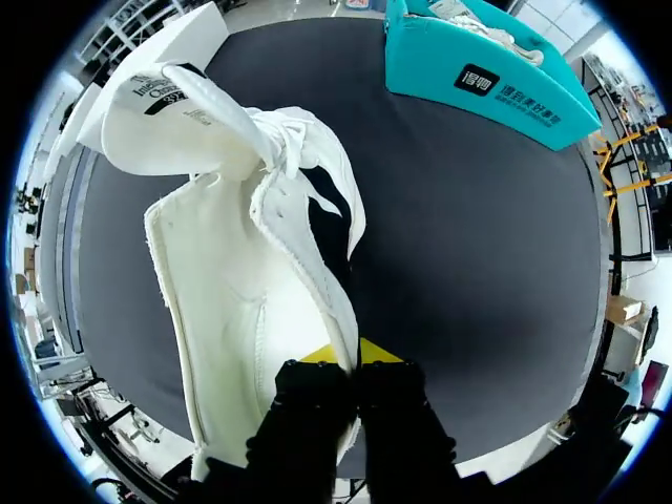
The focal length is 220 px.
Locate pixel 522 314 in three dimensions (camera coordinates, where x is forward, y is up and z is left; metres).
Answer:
(0.273, -0.092, -0.279)

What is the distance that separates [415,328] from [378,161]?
22.5 centimetres

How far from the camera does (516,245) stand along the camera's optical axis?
275 mm

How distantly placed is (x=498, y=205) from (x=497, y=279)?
4.43 inches

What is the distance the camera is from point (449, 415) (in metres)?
0.266

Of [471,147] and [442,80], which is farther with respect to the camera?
[471,147]

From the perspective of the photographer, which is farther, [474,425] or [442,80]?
[474,425]

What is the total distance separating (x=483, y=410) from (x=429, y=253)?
304mm

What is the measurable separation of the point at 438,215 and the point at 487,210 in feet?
0.282

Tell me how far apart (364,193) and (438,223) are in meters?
0.104

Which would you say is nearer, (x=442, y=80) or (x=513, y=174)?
(x=442, y=80)

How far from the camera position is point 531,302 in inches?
10.79

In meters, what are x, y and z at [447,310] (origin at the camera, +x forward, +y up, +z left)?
(0.270, -0.070, -0.129)

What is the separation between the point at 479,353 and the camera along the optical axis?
0.271m

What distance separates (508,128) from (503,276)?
0.906 ft

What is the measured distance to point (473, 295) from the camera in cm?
27.2

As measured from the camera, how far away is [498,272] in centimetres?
27.3

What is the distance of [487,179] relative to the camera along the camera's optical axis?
0.275 metres

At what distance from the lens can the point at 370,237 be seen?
27.0 centimetres

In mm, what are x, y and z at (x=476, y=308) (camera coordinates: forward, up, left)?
(271, -71, -176)

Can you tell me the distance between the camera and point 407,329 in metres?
0.269
